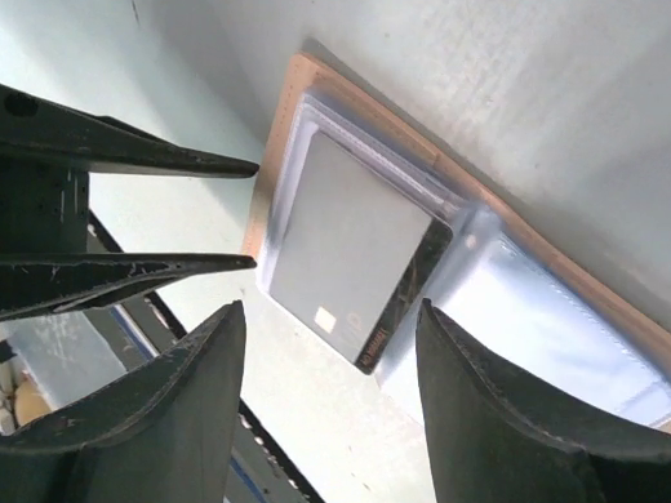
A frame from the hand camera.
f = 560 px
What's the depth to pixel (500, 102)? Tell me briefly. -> Maybe 14.2 cm.
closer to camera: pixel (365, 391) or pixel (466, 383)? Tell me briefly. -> Pixel (466, 383), it seems.
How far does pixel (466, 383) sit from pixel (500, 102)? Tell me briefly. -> Around 8.1 cm.
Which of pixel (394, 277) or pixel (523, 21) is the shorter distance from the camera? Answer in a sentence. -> Pixel (523, 21) is closer.
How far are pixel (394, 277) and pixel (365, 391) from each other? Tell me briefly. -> Straight line: 8.1 cm.
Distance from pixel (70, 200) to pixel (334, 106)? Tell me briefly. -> Roughly 12.1 cm in a straight line.
